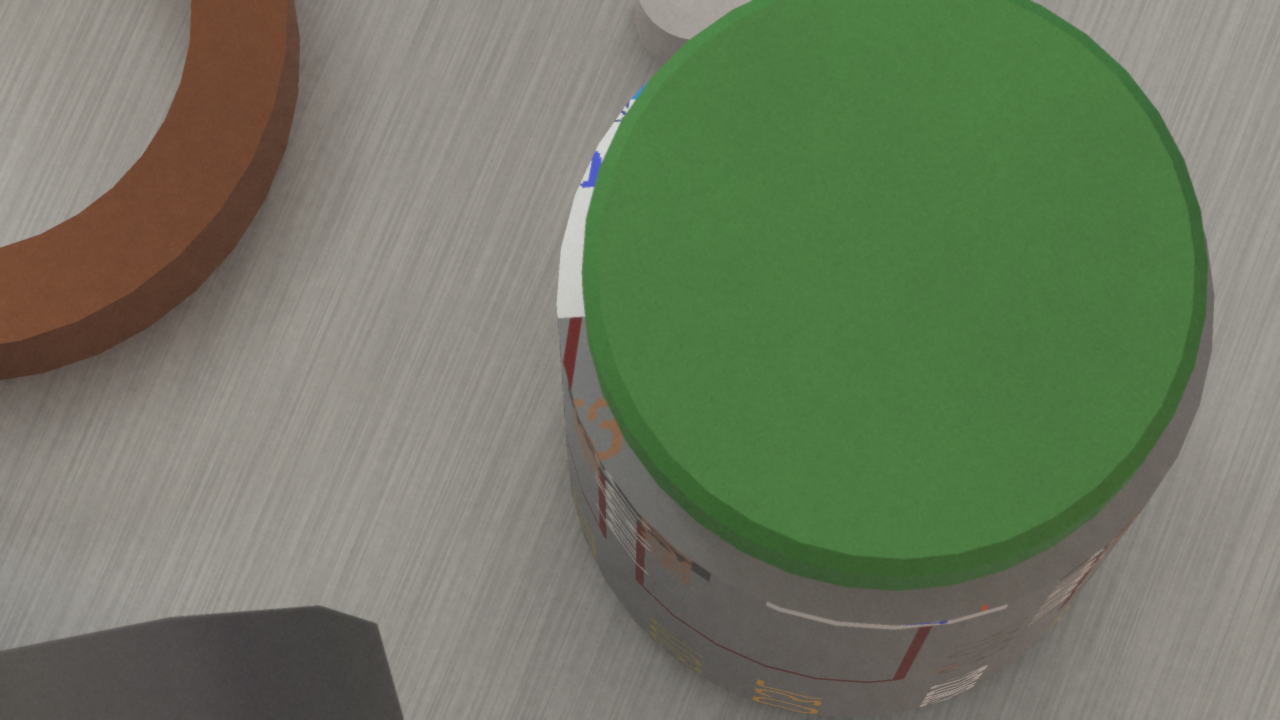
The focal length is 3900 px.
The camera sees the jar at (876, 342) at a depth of forty-nine centimetres.
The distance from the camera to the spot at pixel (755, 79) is fifty centimetres.
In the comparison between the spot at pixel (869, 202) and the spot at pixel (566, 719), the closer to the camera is the spot at pixel (869, 202).
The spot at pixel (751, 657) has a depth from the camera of fifty-six centimetres.
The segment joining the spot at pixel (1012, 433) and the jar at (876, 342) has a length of two centimetres.
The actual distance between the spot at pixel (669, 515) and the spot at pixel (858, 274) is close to four centimetres.
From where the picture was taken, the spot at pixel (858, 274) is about fifty centimetres away.
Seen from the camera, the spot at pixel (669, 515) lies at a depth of fifty-one centimetres.
